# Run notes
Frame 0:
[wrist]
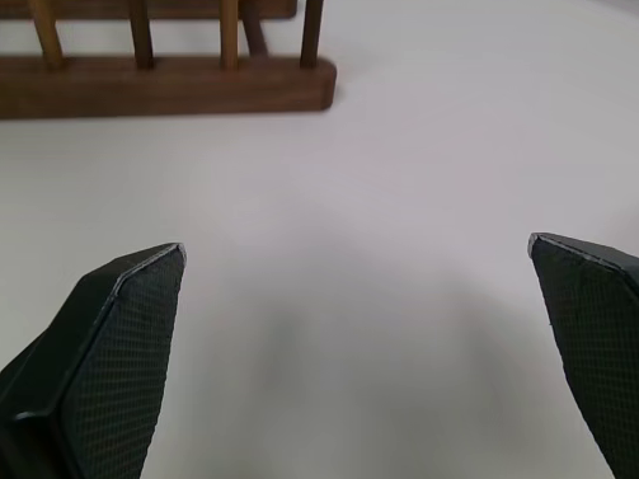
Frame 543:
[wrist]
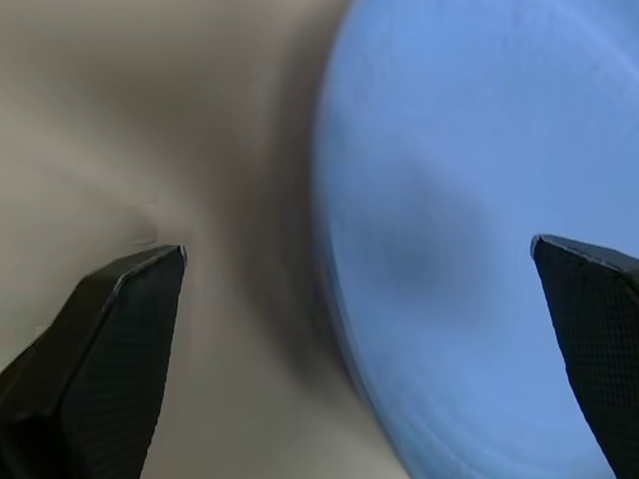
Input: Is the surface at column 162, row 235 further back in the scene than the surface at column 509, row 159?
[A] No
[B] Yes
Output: A
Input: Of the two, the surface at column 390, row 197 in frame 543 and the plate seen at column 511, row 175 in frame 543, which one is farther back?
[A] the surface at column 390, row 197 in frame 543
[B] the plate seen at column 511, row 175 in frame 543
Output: B
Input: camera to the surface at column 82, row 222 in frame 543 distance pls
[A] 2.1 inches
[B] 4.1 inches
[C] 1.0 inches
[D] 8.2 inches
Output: B
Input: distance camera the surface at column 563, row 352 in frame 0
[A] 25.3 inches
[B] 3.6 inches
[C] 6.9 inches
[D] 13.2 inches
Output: B
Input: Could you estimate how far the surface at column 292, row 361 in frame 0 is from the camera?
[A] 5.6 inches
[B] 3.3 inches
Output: A
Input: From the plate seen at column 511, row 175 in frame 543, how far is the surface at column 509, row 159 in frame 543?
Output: 0.2 inches
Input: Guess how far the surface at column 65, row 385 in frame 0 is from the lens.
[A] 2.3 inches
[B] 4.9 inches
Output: A
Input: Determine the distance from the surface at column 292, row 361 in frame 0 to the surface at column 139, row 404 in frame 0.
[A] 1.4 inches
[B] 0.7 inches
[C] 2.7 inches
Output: C
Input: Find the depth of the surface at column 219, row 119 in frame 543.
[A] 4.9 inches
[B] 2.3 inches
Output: A
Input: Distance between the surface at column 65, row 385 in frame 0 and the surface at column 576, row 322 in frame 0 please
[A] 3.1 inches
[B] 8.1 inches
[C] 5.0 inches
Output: A
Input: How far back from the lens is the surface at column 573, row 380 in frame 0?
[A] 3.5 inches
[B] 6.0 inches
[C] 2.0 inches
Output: A
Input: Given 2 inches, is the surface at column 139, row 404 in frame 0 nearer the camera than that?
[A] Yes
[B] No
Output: B
